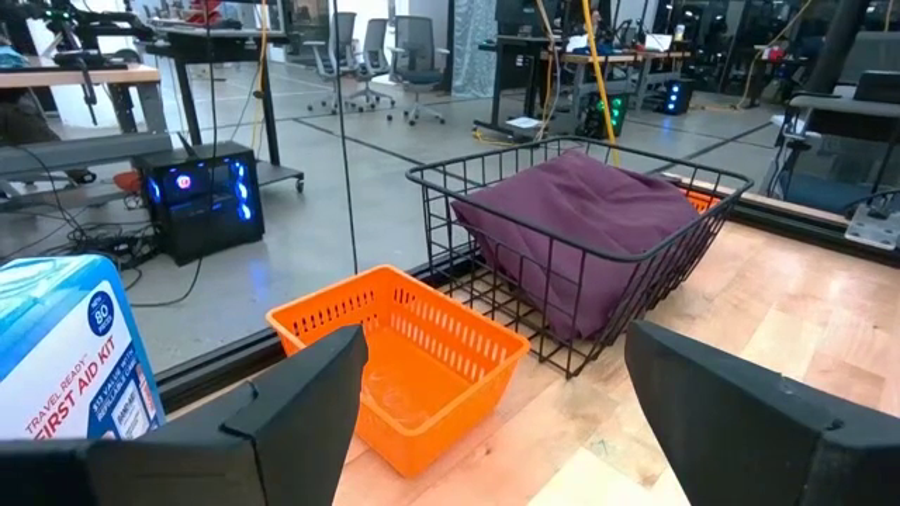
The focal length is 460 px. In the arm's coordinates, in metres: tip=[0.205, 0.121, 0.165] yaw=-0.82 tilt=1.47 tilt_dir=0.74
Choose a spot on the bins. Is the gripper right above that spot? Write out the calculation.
Bins: at (408, 363)
Going straight down, the gripper lands: below the picture
Error right in the picture ≈ -0.033 m
Error up in the picture ≈ 0.195 m
Picture right, in the arm's axes = (cos(yaw), sin(yaw)) = (cos(-0.82), sin(-0.82)) = (0.682, -0.731)
Picture up, in the arm's axes = (-sin(yaw), cos(yaw)) = (0.731, 0.682)
Move = error right * picture right + error up * picture up = -0.033 * (0.682, -0.731) + 0.195 * (0.731, 0.682) = (0.120, 0.157) m
Goal = tip + move = (0.205, 0.121) + (0.120, 0.157) = (0.325, 0.278) m
Distance to move = sqrt(0.120^2 + 0.157^2) = 0.198 m
Lined up (within 0.02 m)? 0.198 >= 0.02, so no
